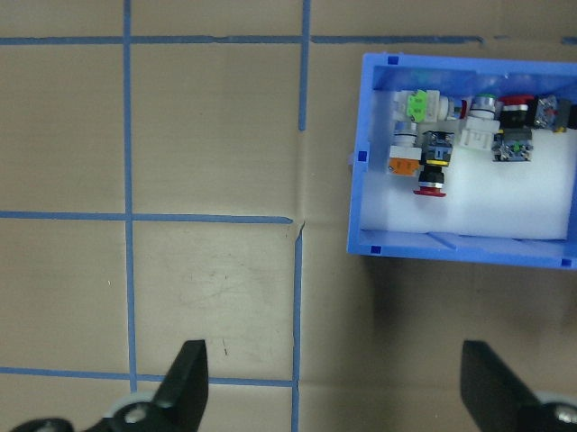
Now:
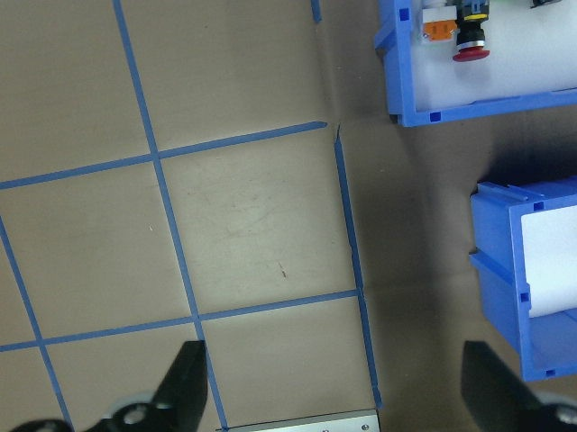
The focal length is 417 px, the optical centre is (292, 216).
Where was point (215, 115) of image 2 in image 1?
[192, 192]
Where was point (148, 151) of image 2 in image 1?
[123, 211]
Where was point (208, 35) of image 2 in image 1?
[201, 121]
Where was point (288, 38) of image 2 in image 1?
[271, 139]
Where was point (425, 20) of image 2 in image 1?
[391, 155]
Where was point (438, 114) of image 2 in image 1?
[378, 248]
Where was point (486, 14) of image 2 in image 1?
[447, 162]
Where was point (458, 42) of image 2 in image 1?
[420, 179]
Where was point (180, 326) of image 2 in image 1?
[116, 381]
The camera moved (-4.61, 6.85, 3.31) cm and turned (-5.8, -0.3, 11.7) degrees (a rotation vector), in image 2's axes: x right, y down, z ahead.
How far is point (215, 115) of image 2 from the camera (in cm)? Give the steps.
Same point in image 1: (192, 192)
Lens distortion: small
Corrected for the turn = (192, 192) rotated by (5.8, 0.3, -11.7) degrees = (186, 170)
Parallax in y = 170 - 115 = 55 px
Pixels from centre = 170 - 216 = -46 px
Depth = (focal length * move down - pixels from centre * move ahead) / parallax = (417 * 6.85 - (-46) * 3.31) / 55 = (2856.45 - (-152.26)) / 55 = 3008.71 / 55 = 54.7 cm
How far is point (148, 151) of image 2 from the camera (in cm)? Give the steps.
Same point in image 1: (123, 211)
Lens distortion: small
Corrected for the turn = (123, 211) rotated by (5.8, 0.3, -11.7) degrees = (123, 203)
Parallax in y = 203 - 151 = 52 px
Pixels from centre = 203 - 216 = -13 px
Depth = (focal length * move down - pixels from centre * move ahead) / parallax = (417 * 6.85 - (-13) * 3.31) / 52 = (2856.45 - (-43.03)) / 52 = 2899.48 / 52 = 55.8 cm
